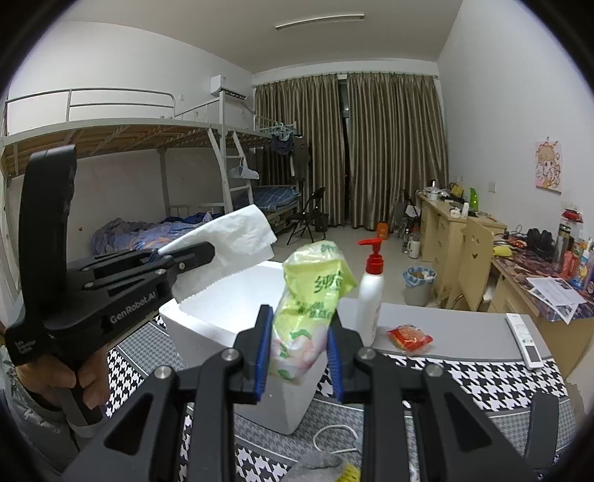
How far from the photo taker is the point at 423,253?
93.37 inches

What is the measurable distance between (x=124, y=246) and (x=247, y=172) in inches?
49.86

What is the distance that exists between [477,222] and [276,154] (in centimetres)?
357.9

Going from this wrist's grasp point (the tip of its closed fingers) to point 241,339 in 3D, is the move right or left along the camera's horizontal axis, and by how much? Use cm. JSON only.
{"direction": "left", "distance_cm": 2.5}

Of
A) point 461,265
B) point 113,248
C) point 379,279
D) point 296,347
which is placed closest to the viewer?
point 296,347

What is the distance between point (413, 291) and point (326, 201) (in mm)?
2502

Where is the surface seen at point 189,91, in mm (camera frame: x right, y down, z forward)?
(-1456, -2181, 2240)

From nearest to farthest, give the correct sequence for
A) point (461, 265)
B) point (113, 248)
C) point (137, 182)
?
point (461, 265) → point (113, 248) → point (137, 182)

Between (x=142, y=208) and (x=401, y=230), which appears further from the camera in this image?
(x=401, y=230)

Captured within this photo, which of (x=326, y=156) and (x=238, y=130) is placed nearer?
(x=238, y=130)

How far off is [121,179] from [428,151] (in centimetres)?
411.3

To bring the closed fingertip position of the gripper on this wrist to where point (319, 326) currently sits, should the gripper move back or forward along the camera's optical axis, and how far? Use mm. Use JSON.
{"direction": "back", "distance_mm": 29}

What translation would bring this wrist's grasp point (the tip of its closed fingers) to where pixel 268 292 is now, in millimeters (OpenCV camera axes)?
(-47, 26, 221)

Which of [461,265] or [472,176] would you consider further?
[472,176]

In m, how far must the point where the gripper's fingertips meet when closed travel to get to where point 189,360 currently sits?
0.202

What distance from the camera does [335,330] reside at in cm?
9.6

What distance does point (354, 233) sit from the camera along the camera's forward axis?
11.510 ft

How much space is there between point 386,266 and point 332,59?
350.3 centimetres

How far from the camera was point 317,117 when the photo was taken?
331.8 centimetres

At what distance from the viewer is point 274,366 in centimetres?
9.7

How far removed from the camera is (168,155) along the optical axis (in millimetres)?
2239

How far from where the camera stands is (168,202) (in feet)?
7.719

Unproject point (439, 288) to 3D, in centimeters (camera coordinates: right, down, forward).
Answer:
(117.1, 29.7, 160.8)

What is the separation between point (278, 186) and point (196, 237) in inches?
148.55

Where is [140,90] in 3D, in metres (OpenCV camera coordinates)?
(-1.006, -1.041, 0.903)

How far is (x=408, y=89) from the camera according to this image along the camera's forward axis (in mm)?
2615

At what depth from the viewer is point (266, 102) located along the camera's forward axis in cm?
349.8
